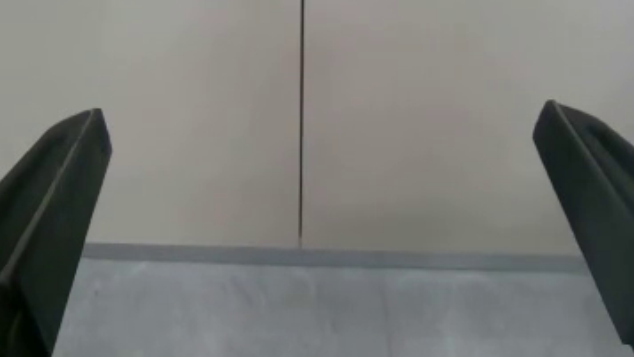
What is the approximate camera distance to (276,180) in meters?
0.642

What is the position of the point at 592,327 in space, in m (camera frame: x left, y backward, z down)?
(-0.352, -0.775, 0.191)

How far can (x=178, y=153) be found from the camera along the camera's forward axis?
608 millimetres

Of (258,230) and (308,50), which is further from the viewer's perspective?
(258,230)

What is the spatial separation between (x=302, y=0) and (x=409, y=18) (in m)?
0.091

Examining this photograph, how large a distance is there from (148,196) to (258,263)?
21.8 cm

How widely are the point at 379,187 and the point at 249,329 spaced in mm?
264

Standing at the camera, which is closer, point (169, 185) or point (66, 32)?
point (66, 32)

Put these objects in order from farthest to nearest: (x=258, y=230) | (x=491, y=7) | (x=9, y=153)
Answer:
(x=258, y=230) → (x=9, y=153) → (x=491, y=7)

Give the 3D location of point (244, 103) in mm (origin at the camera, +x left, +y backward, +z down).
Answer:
(71, -559, -73)

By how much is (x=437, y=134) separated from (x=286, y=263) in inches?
12.70

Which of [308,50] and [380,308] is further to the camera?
[380,308]

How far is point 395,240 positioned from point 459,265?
0.142 meters

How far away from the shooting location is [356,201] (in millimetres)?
670

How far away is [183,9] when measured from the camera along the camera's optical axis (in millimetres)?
480

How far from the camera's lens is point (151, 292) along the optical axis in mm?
785

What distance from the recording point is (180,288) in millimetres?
789

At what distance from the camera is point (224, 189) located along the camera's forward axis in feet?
2.135

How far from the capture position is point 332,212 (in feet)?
2.243

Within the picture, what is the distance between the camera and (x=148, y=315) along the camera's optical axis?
0.764m

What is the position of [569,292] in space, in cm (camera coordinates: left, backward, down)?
(-33.6, -80.3, 15.1)

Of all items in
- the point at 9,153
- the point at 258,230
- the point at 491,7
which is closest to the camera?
the point at 491,7

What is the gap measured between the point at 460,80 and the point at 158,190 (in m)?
0.346
